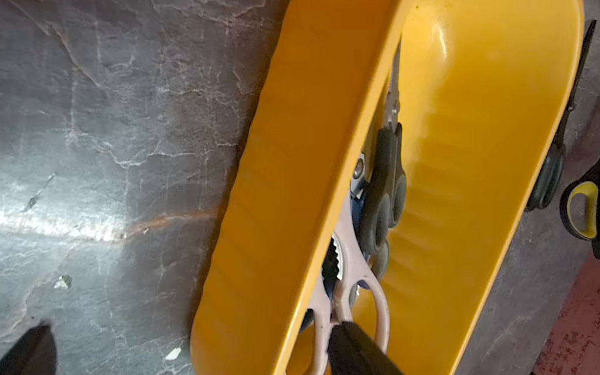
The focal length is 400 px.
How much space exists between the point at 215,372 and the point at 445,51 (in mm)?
214

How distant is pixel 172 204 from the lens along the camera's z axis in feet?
0.573

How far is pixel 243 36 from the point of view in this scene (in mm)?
167

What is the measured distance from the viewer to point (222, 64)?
165 mm

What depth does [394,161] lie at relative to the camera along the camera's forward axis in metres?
0.253

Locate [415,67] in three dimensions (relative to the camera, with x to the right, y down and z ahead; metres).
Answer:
(0.066, -0.069, 0.259)

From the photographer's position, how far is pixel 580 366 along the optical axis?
0.795m

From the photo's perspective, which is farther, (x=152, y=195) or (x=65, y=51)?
(x=152, y=195)

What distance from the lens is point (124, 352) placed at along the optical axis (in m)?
0.188

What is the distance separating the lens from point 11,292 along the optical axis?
5.38 inches

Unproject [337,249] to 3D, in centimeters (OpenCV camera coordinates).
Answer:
(1.7, 3.0, 23.5)

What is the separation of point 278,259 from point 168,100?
0.072 metres

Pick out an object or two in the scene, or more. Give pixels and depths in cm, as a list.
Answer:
- box (293, 165): 15.7 cm

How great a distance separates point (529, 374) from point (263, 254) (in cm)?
76.9

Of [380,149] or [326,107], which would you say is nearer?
[326,107]

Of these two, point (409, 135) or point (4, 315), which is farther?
point (409, 135)

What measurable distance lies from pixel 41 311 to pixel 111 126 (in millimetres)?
77

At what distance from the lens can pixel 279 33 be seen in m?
0.180
